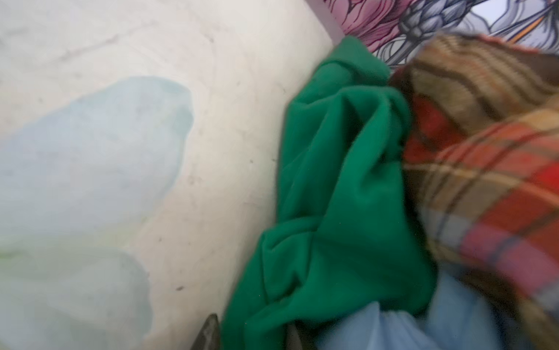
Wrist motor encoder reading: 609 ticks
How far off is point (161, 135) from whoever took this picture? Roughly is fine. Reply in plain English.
It's roughly 8 cm from the lens.
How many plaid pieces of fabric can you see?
You can see one plaid piece of fabric.
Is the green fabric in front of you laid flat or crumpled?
Crumpled
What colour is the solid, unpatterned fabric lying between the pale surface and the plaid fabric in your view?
Green
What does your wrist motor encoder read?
Your wrist motor encoder reads 609 ticks.
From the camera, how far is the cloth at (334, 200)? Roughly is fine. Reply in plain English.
Its depth is about 8 cm.
